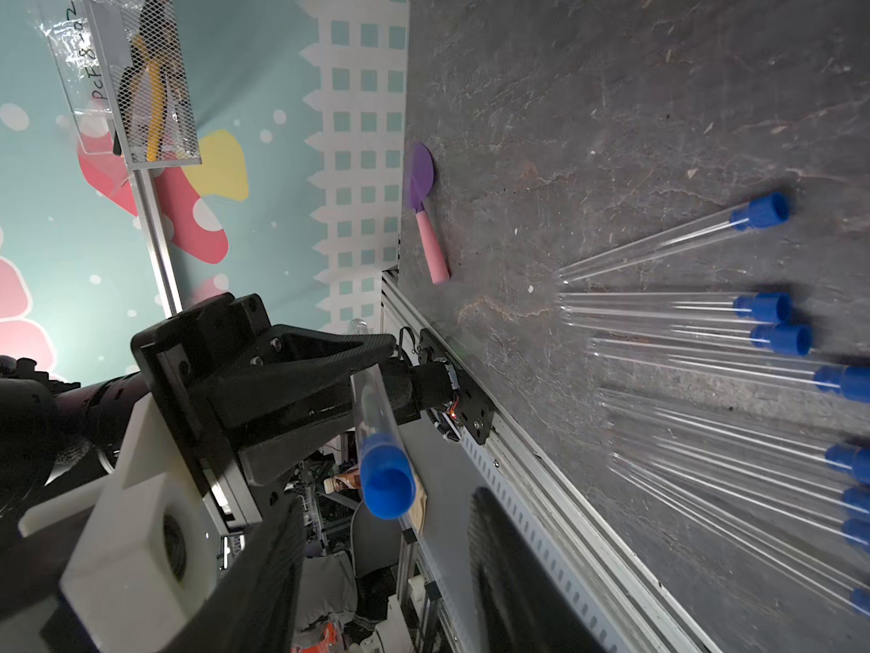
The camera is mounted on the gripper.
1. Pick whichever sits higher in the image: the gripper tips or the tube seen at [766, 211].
the tube seen at [766, 211]
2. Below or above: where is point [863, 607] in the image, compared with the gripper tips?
below
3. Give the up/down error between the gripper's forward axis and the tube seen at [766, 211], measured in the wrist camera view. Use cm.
4.7 cm up
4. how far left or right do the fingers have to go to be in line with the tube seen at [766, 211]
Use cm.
20.0 cm to the right
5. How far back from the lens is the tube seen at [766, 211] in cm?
19.2 cm
